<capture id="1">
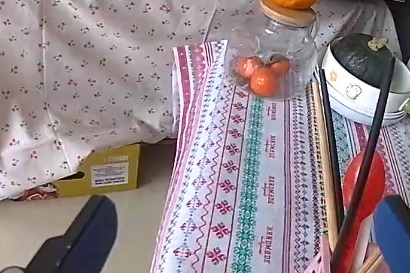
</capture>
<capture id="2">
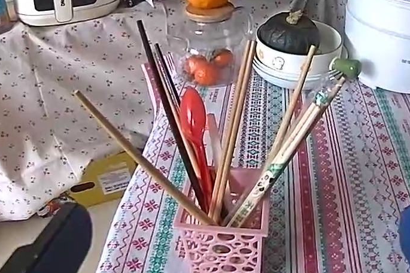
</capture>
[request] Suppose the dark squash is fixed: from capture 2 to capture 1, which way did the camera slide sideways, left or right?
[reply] left
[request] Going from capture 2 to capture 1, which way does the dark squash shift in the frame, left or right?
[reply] right
